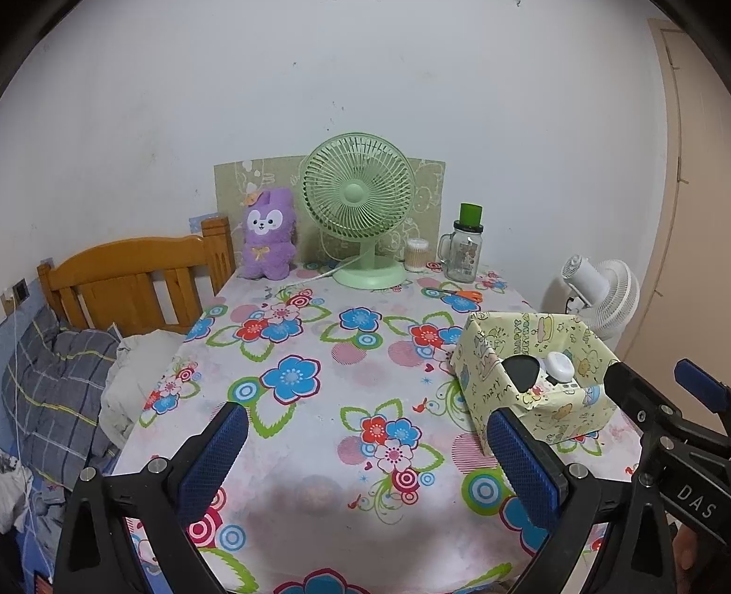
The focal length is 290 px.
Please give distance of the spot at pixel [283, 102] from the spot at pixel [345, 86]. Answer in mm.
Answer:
151 mm
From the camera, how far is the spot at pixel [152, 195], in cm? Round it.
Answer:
61 cm
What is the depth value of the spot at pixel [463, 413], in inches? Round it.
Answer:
13 in
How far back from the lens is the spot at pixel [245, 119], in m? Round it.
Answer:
0.57 m
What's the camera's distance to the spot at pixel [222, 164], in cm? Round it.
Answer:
62 cm
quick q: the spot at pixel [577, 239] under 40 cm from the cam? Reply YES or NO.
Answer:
NO
